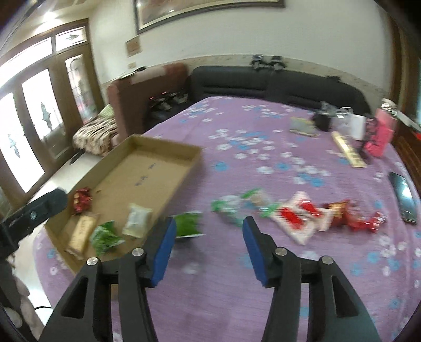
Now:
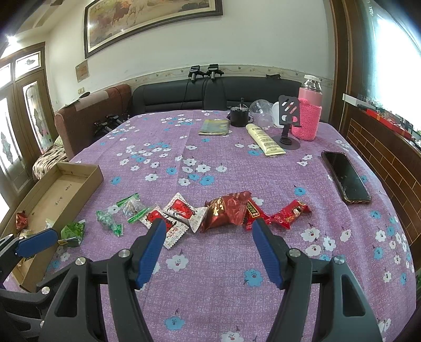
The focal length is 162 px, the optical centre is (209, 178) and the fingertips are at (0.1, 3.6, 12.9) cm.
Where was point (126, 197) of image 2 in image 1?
[248, 189]
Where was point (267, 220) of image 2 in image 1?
[364, 225]
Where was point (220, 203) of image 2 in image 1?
[340, 206]
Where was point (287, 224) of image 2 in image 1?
[375, 230]
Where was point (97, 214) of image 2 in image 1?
[217, 205]
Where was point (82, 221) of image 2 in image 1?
[197, 211]
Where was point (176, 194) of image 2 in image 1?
[298, 192]
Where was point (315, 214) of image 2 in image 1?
[387, 225]
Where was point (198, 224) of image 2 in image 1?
[326, 224]
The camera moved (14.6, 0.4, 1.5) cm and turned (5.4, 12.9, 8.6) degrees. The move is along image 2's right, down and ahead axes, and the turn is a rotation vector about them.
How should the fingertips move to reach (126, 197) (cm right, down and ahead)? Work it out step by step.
Same point in image 1: (248, 189)
Lens distortion: too large to triangulate
Estimated depth ≈ 23.5 cm
Right of the camera ≈ -13.4 cm
Down from the camera ≈ 3.1 cm
From the fingertips = (right, down, depth) − fingertips = (-13.4, 3.1, 23.5) − (0.1, 3.6, 12.9) = (-13.5, -0.5, 10.6) cm
Between the fingers? no
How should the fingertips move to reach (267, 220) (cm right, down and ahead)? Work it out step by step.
Same point in image 1: (364, 225)
Lens distortion: too large to triangulate
Estimated depth ≈ 19.4 cm
Right of the camera ≈ 7.4 cm
Down from the camera ≈ 5.4 cm
From the fingertips = (right, down, depth) − fingertips = (7.4, 5.4, 19.4) − (0.1, 3.6, 12.9) = (7.3, 1.8, 6.5) cm
Between the fingers? no
